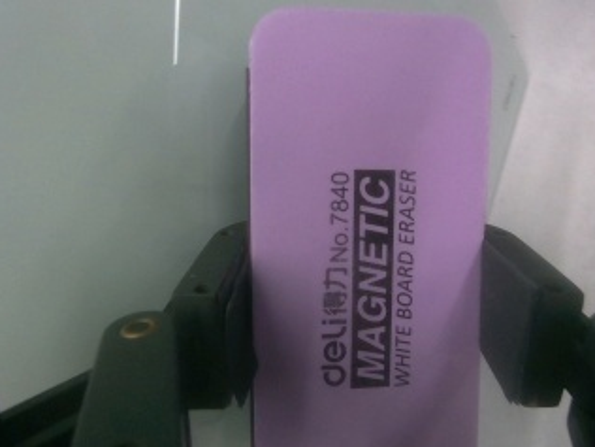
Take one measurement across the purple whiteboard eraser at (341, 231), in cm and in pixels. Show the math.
Real size ≈ 4.9 cm
Opposite edges: (251, 231), (482, 231)
Size in the image = 482 - 251 = 231 px
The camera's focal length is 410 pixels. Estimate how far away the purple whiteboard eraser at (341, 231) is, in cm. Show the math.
Depth = focal length × real size / size in the image = 410 × 4.9 / 231 = 8.7 cm
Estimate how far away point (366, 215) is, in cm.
8.4
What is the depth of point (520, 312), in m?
0.073
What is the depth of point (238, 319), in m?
0.076
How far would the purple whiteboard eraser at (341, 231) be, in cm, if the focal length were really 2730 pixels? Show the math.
Depth = focal length × real size / size in the image = 2730 × 4.9 / 231 = 57.9 cm
